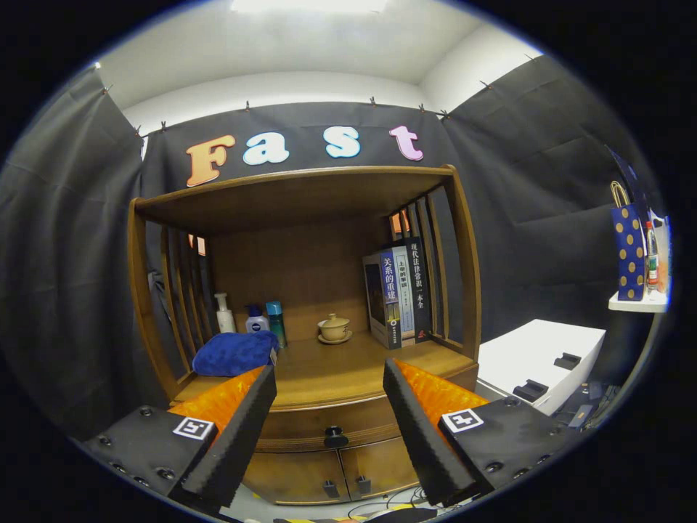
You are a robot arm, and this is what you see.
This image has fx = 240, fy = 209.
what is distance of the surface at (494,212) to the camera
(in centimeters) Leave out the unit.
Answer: 120.6
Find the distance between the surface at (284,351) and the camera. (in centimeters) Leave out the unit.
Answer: 56.8
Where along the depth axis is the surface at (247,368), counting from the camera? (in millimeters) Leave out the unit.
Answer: 389
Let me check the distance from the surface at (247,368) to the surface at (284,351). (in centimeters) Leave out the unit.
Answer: 18.4
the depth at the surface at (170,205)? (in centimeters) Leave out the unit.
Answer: 31.4
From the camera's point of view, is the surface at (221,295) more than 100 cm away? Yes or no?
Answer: no
